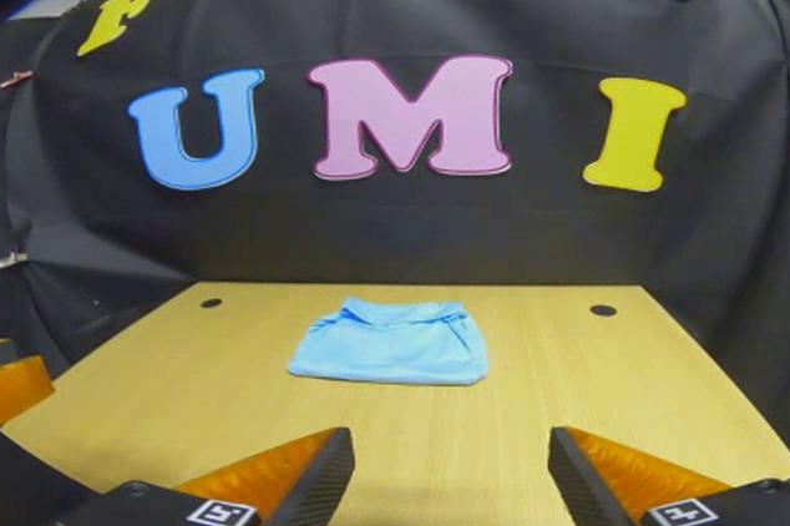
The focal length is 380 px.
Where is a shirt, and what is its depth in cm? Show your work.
Location: (390, 343)
Edge pixels: (304, 337), (486, 346)
Size in pixels = √((486 - 304)² + (346 - 337)²) = 182 px
Actual size ≈ 32.2 cm
Distance = focal length × actual size / size in pixels = 380 × 32.2 / 182 = 67.2 cm
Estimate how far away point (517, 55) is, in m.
0.488
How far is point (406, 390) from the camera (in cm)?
52.5
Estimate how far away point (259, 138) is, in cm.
60.5
